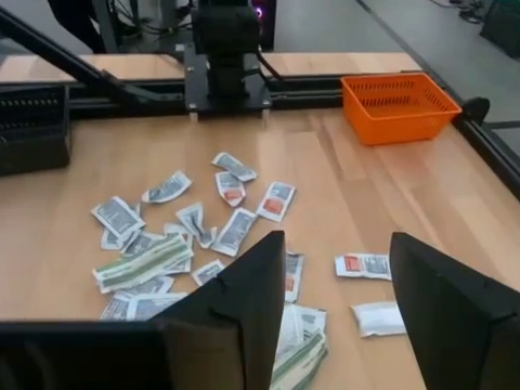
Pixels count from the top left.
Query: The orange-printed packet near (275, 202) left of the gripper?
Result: yes
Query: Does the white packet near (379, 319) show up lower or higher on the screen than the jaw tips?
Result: lower
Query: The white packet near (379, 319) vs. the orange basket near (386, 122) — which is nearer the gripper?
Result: the white packet
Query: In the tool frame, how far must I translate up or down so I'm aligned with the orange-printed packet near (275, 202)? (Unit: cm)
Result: down by 10.1 centimetres
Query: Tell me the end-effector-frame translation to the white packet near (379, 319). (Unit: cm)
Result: right by 6.4 centimetres / down by 17.4 centimetres / forward by 17.9 centimetres
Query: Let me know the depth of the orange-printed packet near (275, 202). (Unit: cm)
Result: 42.3 centimetres
